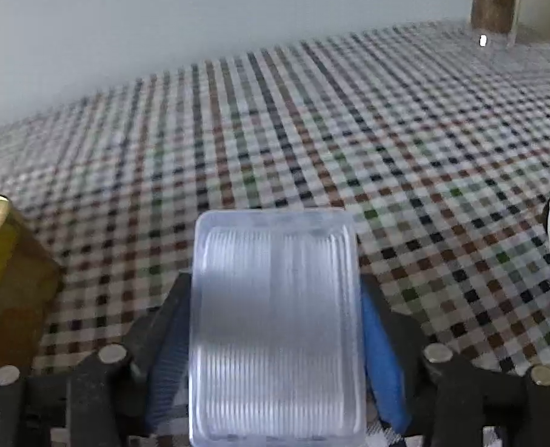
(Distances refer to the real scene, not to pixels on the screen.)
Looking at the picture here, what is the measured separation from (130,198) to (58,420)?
0.522ft

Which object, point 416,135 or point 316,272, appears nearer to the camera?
point 316,272

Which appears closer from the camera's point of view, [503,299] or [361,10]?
[503,299]

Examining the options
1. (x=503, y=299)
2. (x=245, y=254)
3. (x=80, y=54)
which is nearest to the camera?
(x=245, y=254)

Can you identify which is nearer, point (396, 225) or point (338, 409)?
point (338, 409)

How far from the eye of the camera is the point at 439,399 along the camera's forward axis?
6.4 centimetres

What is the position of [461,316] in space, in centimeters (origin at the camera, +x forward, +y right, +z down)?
(14.1, 7.9, 4.1)

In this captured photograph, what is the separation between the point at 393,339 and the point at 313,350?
2.6 centimetres

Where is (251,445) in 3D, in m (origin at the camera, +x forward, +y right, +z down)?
(0.091, -0.007, 0.062)

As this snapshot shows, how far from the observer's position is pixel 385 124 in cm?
23.6

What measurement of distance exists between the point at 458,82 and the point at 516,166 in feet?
0.368

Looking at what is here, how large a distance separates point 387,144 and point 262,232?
13.6cm

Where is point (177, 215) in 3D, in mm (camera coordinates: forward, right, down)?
(197, -53, -4)

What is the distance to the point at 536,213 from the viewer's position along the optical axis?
171 mm

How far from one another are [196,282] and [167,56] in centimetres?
28.8

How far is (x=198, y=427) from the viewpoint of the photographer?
0.303 ft

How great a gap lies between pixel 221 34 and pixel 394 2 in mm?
194

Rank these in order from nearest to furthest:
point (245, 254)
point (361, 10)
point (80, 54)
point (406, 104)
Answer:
1. point (245, 254)
2. point (406, 104)
3. point (80, 54)
4. point (361, 10)

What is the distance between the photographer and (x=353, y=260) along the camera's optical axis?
0.114 metres

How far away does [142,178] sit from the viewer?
0.221 m

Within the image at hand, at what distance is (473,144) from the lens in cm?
21.5

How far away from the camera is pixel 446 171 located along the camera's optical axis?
0.200m

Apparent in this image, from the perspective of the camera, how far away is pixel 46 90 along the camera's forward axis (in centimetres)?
30.7
